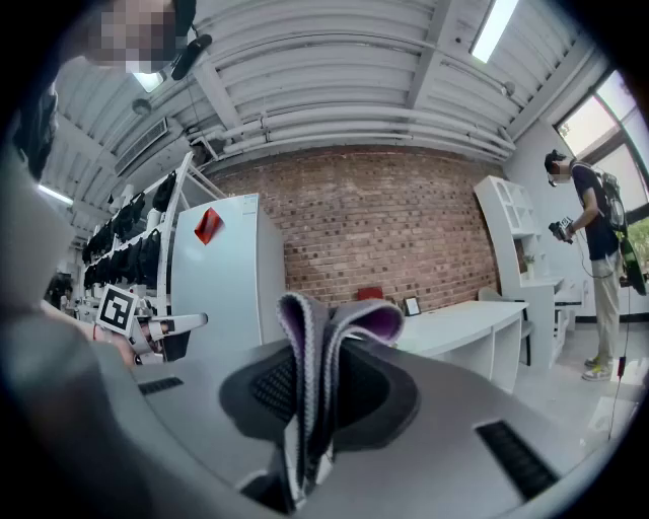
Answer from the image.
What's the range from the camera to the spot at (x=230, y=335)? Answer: 0.550 m
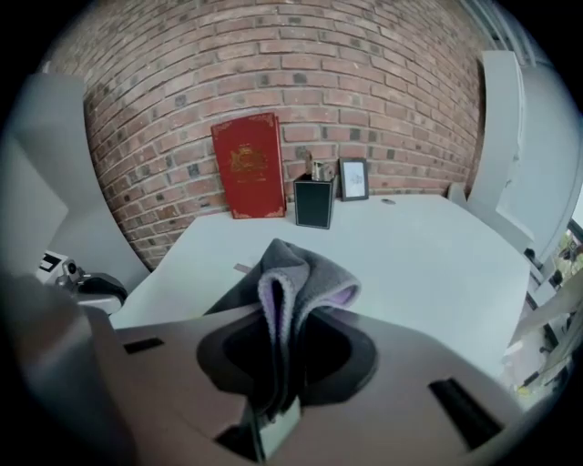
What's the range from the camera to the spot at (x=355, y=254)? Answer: 0.265 m
